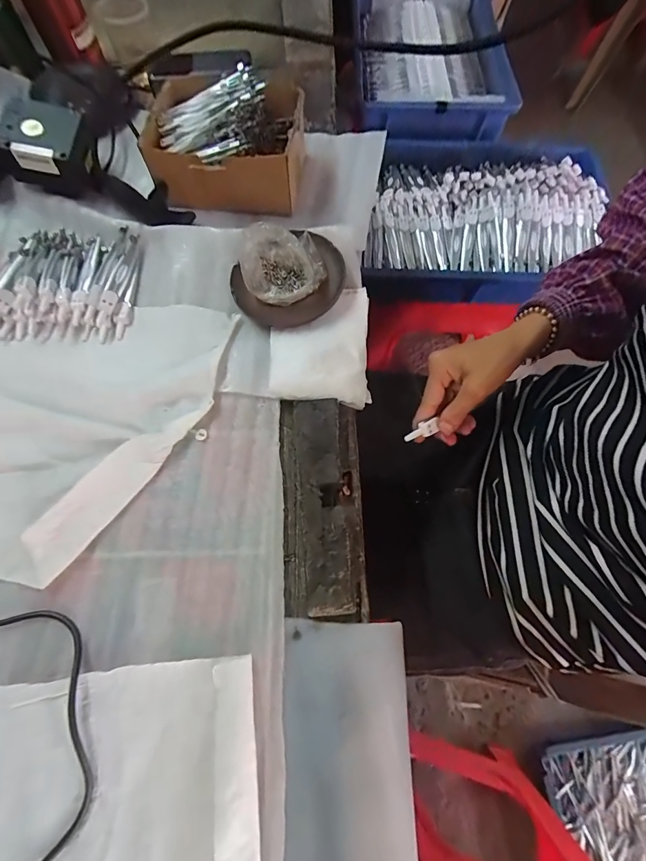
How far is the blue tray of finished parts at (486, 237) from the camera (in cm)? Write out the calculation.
Endpoints: (370, 218), (596, 223)
True size ≈ 35.4 cm
Size in the image = sqrt((596 - 370)^2 + (223 - 218)^2) = 226 px
Focal length ≈ 400 px
Distance = focal length * true size / size in the image = 400 * 35.4 / 226 = 62.7 cm
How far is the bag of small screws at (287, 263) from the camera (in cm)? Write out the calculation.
Endpoints: (238, 263), (322, 263)
True size ≈ 8.5 cm
Size in the image = 322 - 238 = 84 px
Distance = focal length * true size / size in the image = 400 * 8.5 / 84 = 40.5 cm
